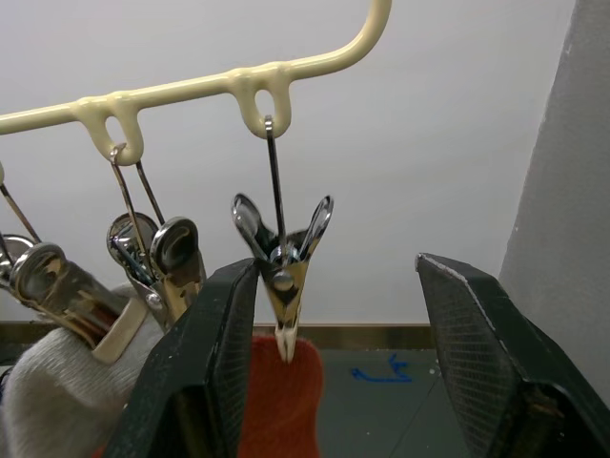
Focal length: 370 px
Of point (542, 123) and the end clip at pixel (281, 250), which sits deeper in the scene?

Point (542, 123).

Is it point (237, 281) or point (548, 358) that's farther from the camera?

Point (237, 281).

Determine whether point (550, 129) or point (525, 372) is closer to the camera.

Point (525, 372).

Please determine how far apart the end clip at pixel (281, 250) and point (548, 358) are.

70 mm.

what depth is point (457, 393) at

75 mm.

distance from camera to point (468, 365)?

71 mm.

